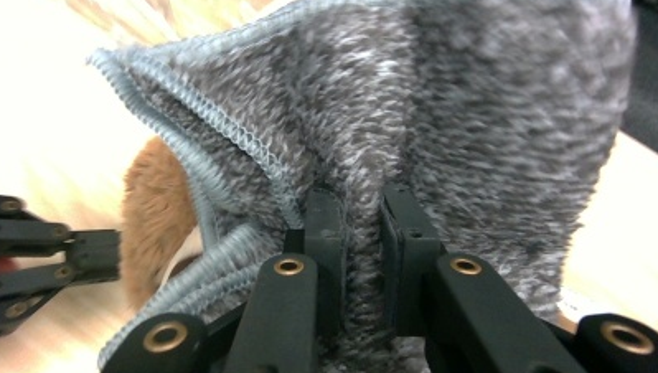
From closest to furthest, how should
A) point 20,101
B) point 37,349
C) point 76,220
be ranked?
point 37,349
point 76,220
point 20,101

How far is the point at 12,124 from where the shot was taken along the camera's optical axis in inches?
9.18

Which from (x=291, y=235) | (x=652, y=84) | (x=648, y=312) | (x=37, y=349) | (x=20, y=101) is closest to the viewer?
(x=291, y=235)

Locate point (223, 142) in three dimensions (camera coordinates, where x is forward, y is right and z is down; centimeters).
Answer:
(9.9, -2.9, -1.2)

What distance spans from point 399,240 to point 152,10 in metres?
0.32

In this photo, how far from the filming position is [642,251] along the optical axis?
289 mm

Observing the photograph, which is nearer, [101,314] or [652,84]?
[101,314]

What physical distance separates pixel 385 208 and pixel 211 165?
4.9 centimetres

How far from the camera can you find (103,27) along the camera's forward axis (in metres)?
0.28

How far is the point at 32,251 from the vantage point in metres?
0.16

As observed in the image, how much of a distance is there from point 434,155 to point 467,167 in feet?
0.03

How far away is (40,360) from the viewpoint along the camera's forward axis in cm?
18.5

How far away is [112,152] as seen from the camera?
23.9cm

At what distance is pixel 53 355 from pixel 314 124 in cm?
19.9

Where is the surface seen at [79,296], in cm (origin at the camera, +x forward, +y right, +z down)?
(20.0, -14.2, 6.2)

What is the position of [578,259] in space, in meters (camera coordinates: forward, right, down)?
(0.274, 0.190, 0.056)

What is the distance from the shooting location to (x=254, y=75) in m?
0.10

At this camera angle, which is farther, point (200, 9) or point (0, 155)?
point (200, 9)

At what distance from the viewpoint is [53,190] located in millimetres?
221

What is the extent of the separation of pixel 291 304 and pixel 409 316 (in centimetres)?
3.3

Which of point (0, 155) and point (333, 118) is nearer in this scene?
point (333, 118)

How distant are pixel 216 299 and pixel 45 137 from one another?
8.66 inches

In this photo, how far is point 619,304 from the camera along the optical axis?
0.867 feet
